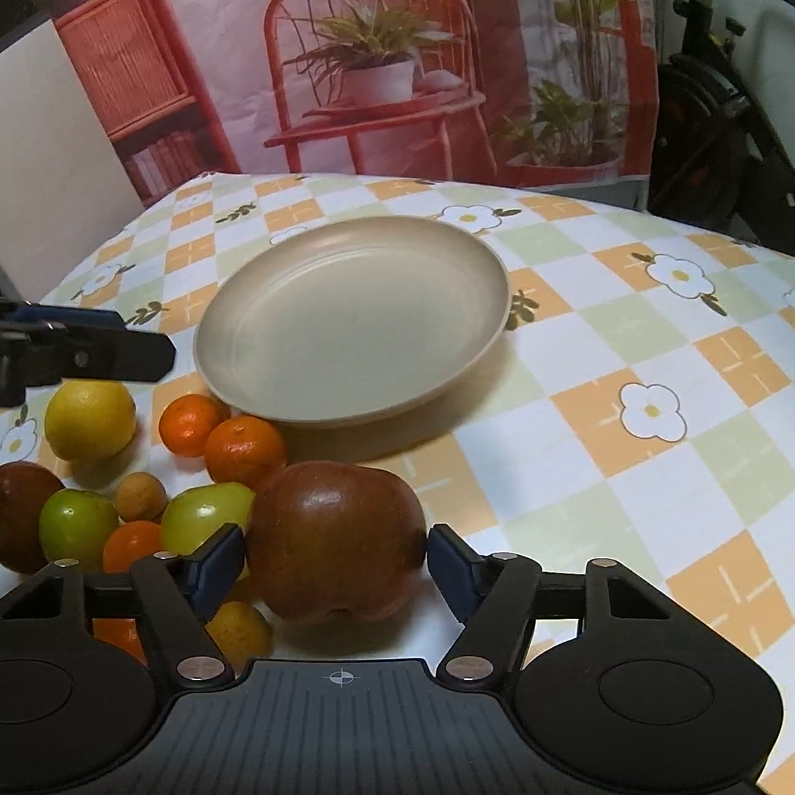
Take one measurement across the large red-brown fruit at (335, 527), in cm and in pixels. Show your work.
Actual size ≈ 4.7 cm
Endpoints: (333, 462), (339, 614)
Apparent size = √((339 - 333)² + (614 - 462)²) = 152 px
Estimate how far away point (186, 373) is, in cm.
30.1
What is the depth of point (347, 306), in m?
0.29
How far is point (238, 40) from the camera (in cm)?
57.4
